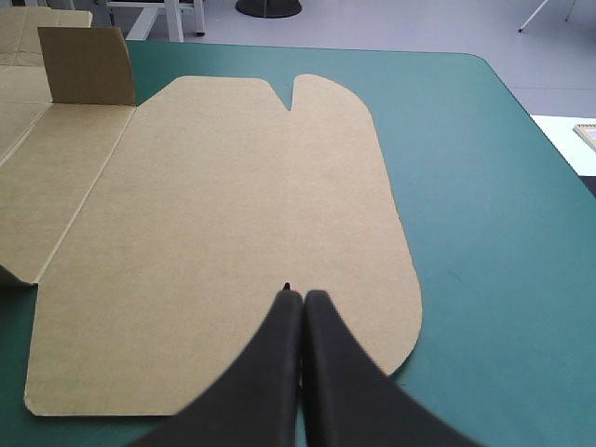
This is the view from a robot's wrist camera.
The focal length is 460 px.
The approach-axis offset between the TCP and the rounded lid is 0.27 metres.
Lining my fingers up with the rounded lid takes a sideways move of 0.07 metres to the left.
